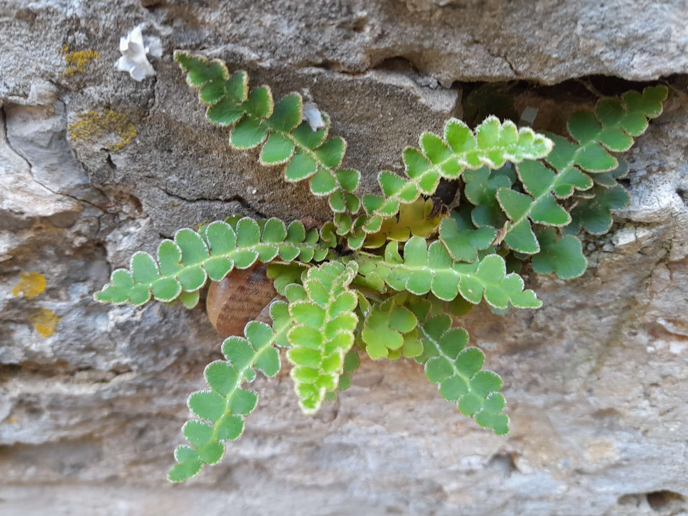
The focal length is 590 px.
How far off is the brown snail shell at column 239, row 300 from the fern frond at column 211, row 258? [centimeters] Answer in JSON.
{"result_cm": 1.4}

For this image, determine the depth of the brown snail shell at column 239, row 300. [centimeters] Answer in JSON.
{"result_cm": 14.5}

Checking: how far is the fern frond at column 211, row 258 from my camera right now? [centimeters] Answer in JSON.
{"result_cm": 13.7}

Assess if the spot at pixel column 566, row 173 is at a larger distance from the camera than the spot at pixel column 102, row 258. Answer in JSON.
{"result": false}

Estimate the camera's range to the spot at pixel column 18, row 401. [centimeters] Answer in JSON.
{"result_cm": 18.7}

From the spot at pixel column 667, row 147, how far is the spot at pixel column 18, row 401? [centimeters] Answer in JSON.
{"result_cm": 19.9}

Give me the depth of the spot at pixel column 667, row 147. [centimeters] Answer in JSON.
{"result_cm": 13.8}

